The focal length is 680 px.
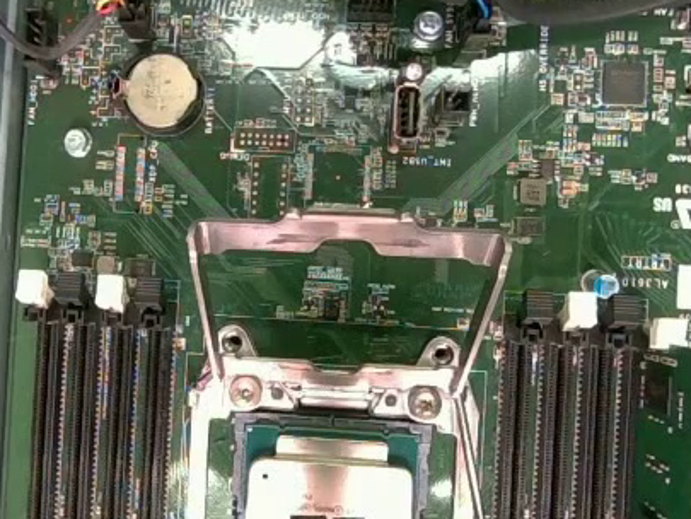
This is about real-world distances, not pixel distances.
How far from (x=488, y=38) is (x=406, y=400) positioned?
0.096 meters

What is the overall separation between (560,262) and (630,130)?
0.039 m

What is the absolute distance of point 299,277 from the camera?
0.182 metres

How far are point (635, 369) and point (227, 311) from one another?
0.345ft

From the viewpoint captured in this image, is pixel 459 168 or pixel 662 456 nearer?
pixel 662 456

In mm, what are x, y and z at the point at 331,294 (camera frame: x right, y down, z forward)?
(-4, 9, 182)

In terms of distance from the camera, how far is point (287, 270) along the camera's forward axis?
0.596 ft

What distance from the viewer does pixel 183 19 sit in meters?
0.183

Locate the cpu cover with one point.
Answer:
(338, 241)

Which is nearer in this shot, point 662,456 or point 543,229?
point 662,456

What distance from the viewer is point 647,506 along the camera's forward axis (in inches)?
6.66

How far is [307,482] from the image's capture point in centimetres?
17.2

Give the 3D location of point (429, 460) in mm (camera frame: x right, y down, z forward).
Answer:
(21, 52, 178)

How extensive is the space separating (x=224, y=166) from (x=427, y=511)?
0.106m

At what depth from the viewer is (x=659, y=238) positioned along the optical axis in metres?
0.185

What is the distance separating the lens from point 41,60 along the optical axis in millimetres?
173

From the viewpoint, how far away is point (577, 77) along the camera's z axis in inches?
7.31
